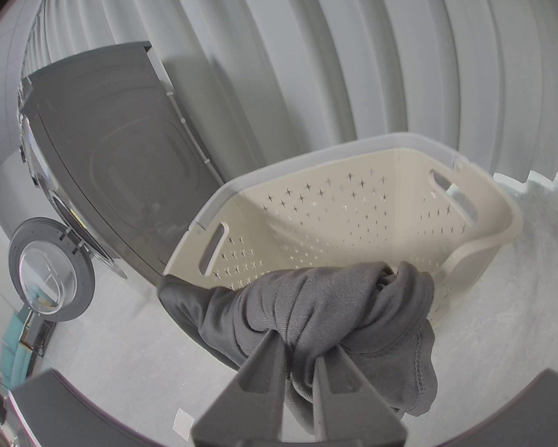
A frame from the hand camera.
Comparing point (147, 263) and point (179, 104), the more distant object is point (179, 104).
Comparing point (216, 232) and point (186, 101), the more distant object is point (186, 101).
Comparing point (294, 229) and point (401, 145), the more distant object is point (294, 229).
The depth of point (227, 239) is 33 cm.
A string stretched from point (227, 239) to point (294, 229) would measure 15 cm.
